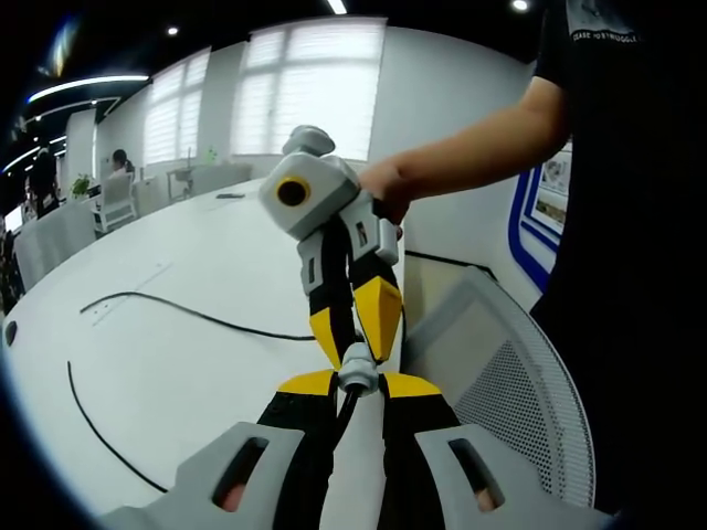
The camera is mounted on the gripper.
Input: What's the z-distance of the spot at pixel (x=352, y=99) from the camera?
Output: It's about 195.3 cm away.
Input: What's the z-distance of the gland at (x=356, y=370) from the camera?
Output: It's about 11.3 cm away.
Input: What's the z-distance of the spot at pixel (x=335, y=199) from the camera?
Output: It's about 18.6 cm away.
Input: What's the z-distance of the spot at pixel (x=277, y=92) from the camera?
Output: It's about 201.8 cm away.
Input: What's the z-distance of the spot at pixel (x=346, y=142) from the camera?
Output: It's about 218.7 cm away.
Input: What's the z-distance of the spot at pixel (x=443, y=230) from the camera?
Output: It's about 235.2 cm away.
